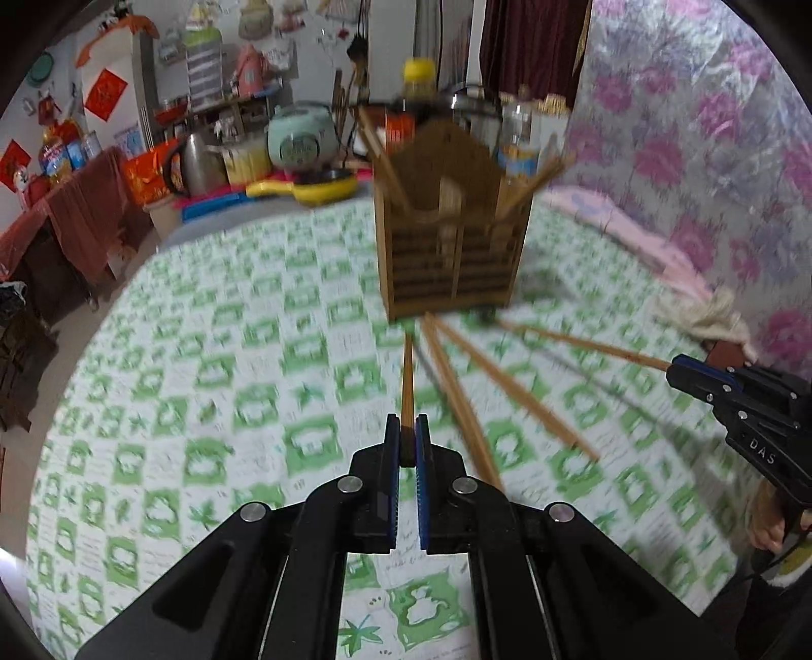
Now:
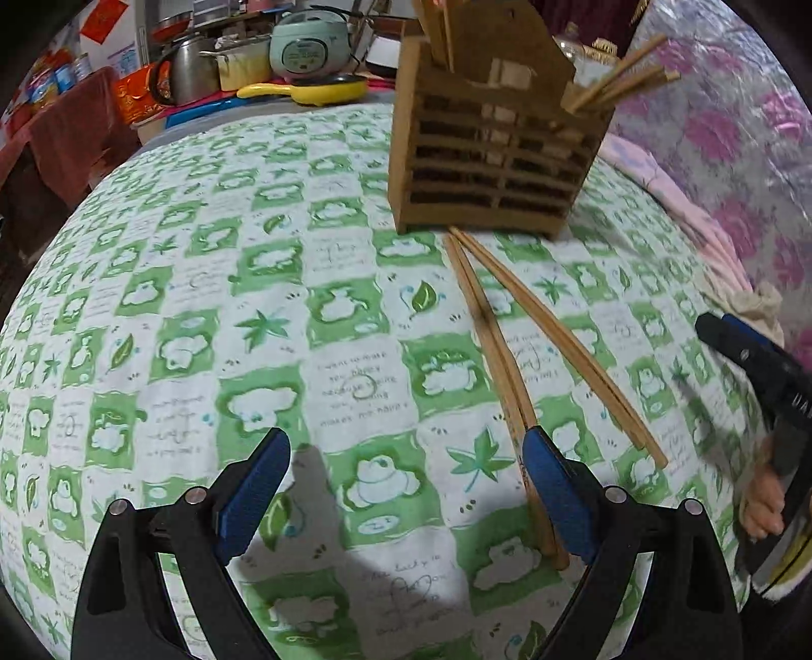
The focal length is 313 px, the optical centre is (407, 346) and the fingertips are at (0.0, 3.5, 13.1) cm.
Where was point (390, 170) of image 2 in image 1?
[379, 273]
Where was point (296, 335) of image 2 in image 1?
[330, 398]
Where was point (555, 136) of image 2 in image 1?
[491, 235]
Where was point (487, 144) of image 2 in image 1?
[440, 255]
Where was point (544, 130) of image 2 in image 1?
[481, 234]
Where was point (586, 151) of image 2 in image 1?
[515, 239]
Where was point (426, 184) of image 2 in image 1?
[403, 289]
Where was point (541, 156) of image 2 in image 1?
[482, 253]
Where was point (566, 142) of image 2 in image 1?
[500, 237]
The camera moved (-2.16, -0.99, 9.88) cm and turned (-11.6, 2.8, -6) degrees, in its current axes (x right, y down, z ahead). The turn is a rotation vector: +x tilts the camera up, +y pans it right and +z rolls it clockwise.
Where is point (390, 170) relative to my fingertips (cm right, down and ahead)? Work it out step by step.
Same point in image 1: (379, 273)
Lens distortion: too large to triangulate
Estimated depth ≈ 21.6 cm
Right of the camera ≈ -1.3 cm
Down from the camera ≈ -13.7 cm
From the fingertips = (right, down, depth) − fingertips = (-1.3, -13.7, 21.6) − (0.0, 3.5, 13.1) = (-1.3, -17.2, 8.5) cm
Would the fingertips close on that exact spot? no
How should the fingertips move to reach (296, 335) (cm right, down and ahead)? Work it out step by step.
Same point in image 1: (330, 398)
Lens distortion: small
With the camera's turn undone = (330, 398) rotated by (11.6, -2.8, 6) degrees = (313, 325)
Disparity in x = 313 − 296 = 17 px
Pixels from centre = 313 − 407 = -94 px
Depth = (focal length × move right − pixels from centre × move ahead) ÷ disparity = (313 × (-2.16) − (-94) × 9.88) ÷ 17 = (-676.08 − (-928.72)) ÷ 17 = 252.64 ÷ 17 = 14.9 cm
Right of the camera ≈ -5.5 cm
Down from the camera ≈ -0.5 cm
From the fingertips = (right, down, depth) − fingertips = (-5.5, -0.5, 14.9) − (0.0, 3.5, 13.1) = (-5.5, -4.0, 1.8) cm
Would the fingertips close on that exact spot? no
